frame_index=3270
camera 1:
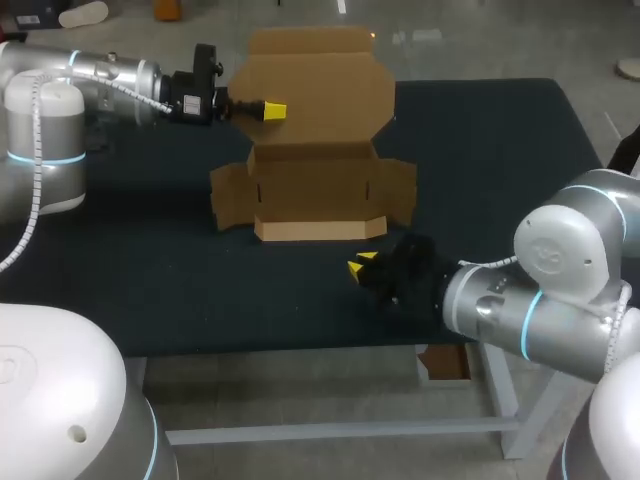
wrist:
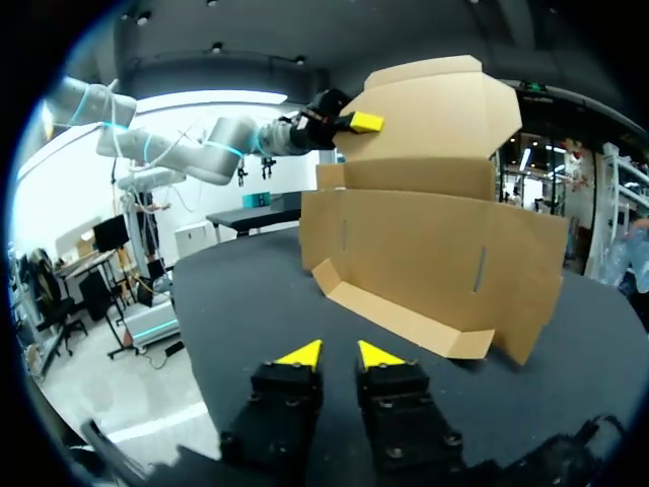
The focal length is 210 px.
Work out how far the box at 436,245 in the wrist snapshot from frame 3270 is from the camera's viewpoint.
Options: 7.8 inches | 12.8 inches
7.8 inches
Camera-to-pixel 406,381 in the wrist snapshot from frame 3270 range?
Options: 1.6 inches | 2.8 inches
2.8 inches
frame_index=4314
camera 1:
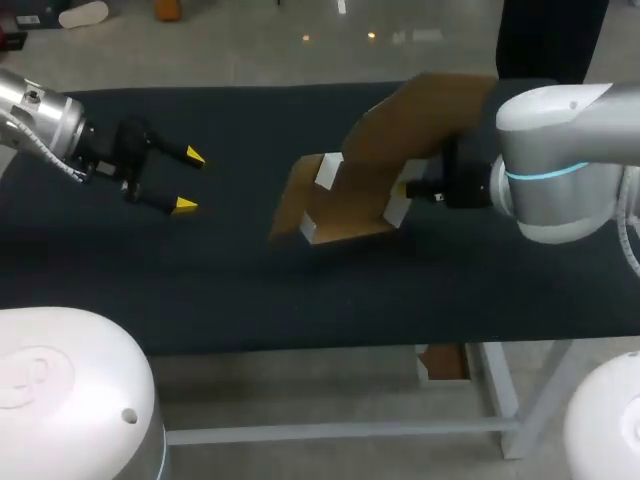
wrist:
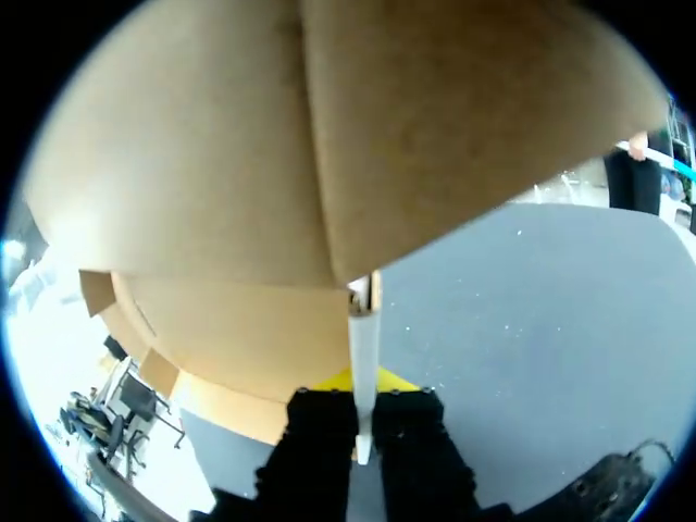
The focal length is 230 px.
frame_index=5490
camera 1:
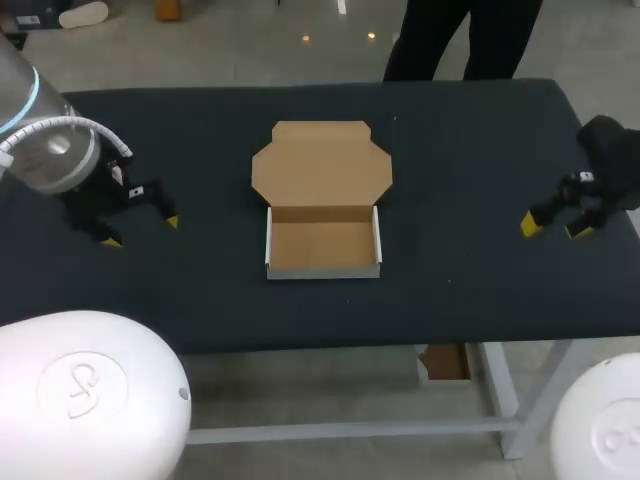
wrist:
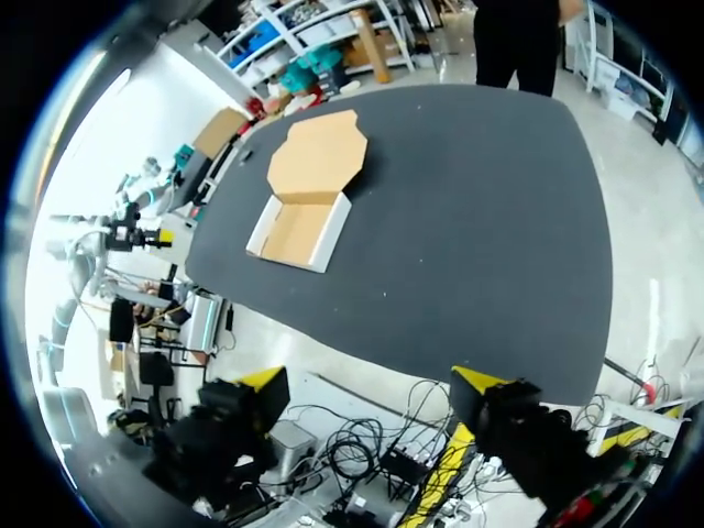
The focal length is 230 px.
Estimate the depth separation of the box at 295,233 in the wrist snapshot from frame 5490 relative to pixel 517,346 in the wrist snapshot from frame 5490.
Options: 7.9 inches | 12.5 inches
7.9 inches
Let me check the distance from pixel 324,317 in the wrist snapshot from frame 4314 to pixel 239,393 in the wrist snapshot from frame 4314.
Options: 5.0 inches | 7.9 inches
5.0 inches
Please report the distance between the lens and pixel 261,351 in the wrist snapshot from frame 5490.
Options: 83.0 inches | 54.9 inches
54.9 inches
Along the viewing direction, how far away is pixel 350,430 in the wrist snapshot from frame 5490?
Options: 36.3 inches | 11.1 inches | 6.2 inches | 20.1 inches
36.3 inches
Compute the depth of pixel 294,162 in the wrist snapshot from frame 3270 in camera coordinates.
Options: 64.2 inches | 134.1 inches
134.1 inches
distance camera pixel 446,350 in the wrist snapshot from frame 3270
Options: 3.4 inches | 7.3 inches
7.3 inches
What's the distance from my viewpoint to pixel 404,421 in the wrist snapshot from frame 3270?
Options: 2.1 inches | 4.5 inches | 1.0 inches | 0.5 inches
2.1 inches
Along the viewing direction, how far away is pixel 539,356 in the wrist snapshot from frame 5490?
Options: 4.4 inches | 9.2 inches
9.2 inches
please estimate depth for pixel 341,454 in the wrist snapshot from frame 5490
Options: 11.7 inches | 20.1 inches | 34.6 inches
34.6 inches
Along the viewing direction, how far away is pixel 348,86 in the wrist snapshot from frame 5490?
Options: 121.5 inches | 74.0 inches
74.0 inches
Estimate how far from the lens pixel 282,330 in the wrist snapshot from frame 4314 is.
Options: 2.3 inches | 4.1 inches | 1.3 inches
4.1 inches
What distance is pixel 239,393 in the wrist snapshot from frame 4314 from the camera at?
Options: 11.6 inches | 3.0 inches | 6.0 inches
6.0 inches
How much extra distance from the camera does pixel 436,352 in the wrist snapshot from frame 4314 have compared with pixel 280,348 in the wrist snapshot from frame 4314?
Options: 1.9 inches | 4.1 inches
4.1 inches
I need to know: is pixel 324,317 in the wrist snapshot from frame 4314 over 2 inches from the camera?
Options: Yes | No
Yes
